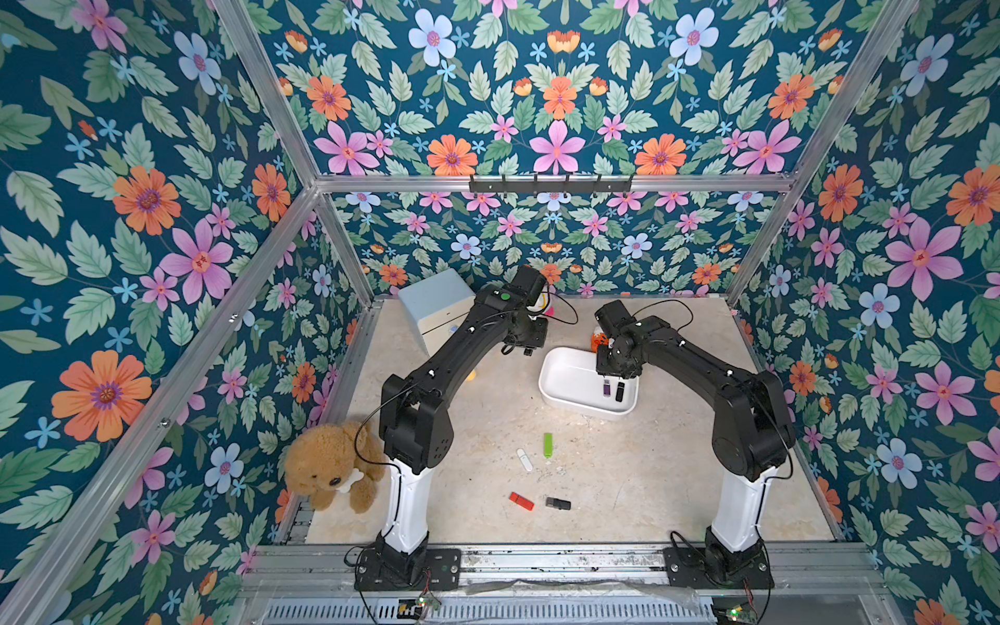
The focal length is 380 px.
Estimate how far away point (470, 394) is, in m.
1.010
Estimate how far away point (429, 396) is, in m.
0.514
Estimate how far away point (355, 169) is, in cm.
94.2
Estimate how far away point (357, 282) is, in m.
1.200
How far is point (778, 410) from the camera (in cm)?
52.4
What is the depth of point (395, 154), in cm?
91.2
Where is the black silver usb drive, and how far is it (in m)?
(553, 502), 0.832 m
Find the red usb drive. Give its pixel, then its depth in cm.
(525, 503), 83.6 cm
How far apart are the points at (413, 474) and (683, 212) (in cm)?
93.2
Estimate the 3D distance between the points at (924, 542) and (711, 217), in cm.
80.2
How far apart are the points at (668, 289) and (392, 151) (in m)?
0.903
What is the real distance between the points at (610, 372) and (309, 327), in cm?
76.2
